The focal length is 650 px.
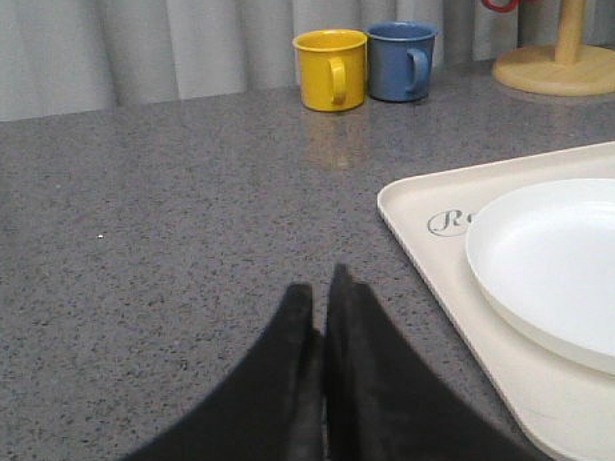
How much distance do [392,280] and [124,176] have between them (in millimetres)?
272

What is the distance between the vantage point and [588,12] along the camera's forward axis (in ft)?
2.501

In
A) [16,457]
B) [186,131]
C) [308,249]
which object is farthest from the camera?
[186,131]

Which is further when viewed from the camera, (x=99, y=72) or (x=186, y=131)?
(x=99, y=72)

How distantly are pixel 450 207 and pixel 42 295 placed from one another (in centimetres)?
27.9

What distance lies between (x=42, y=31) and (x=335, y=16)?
30.4cm

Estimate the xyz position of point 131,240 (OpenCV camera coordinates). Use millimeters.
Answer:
(-124, 7, 470)

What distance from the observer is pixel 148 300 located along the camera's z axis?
0.407 metres

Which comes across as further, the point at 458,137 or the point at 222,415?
the point at 458,137

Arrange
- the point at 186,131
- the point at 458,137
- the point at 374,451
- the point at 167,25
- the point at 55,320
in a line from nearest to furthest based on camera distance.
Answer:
1. the point at 374,451
2. the point at 55,320
3. the point at 458,137
4. the point at 186,131
5. the point at 167,25

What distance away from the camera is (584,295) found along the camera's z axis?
37.2cm

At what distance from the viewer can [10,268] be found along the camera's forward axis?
1.481 ft

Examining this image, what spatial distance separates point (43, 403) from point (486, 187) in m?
0.329

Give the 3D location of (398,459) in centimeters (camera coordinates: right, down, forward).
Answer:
(0.9, 2.3, 6.8)

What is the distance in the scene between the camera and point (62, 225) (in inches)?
19.55

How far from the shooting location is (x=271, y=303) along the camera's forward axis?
394 millimetres

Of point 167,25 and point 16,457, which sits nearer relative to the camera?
point 16,457

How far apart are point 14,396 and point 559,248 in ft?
1.062

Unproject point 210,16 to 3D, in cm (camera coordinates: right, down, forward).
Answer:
(-10.3, -22.7, 68.4)

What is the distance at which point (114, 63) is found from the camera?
702 mm

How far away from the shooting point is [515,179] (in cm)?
49.9

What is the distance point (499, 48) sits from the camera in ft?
2.526

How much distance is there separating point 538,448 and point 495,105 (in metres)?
0.427
